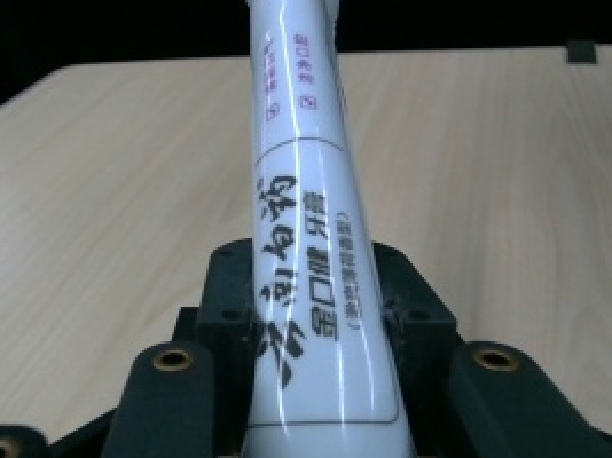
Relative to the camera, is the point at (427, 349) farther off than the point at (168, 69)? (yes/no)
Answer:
no
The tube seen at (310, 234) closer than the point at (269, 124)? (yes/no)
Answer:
yes
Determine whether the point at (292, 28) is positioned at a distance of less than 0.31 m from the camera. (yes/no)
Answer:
yes
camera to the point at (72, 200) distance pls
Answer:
0.348 m
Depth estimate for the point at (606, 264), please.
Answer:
0.245 m
